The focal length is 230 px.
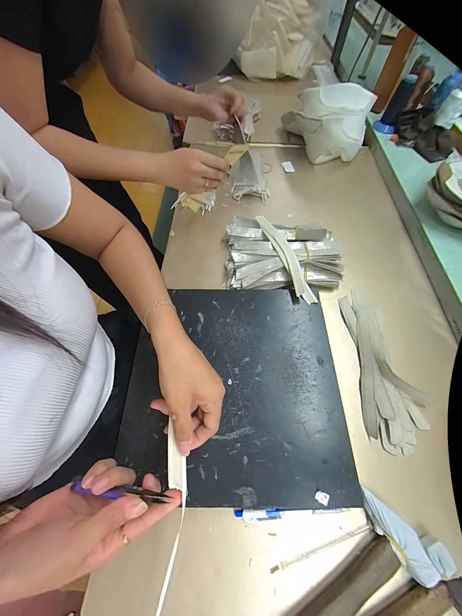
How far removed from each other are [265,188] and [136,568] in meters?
0.69

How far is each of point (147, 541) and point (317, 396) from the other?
0.28 m

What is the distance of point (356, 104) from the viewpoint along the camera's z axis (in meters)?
0.59

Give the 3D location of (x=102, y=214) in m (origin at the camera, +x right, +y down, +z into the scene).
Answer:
(-0.163, -0.119, 0.293)

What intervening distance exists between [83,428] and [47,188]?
0.930ft

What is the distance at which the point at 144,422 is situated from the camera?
1.019ft

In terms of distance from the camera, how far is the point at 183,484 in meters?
0.23

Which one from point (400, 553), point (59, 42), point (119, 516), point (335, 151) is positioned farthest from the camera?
point (335, 151)

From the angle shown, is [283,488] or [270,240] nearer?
[283,488]

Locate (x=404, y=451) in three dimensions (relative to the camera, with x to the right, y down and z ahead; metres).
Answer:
(0.235, 0.194, 0.311)

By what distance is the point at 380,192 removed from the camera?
57.8 centimetres

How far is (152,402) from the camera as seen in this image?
0.26 meters

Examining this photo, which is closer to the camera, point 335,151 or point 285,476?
point 285,476

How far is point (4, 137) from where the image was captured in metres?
0.18

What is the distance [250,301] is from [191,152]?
0.899 feet

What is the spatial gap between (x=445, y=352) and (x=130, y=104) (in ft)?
8.46

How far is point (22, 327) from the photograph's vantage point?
177mm

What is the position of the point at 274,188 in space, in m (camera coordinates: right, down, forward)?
(0.111, -0.310, 0.594)

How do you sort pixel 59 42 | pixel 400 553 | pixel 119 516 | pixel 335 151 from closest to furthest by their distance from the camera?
pixel 119 516, pixel 400 553, pixel 59 42, pixel 335 151

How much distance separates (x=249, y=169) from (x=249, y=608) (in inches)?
28.51

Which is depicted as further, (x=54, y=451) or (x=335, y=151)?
(x=335, y=151)

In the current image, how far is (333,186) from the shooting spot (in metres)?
0.59

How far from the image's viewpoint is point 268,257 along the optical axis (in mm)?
424
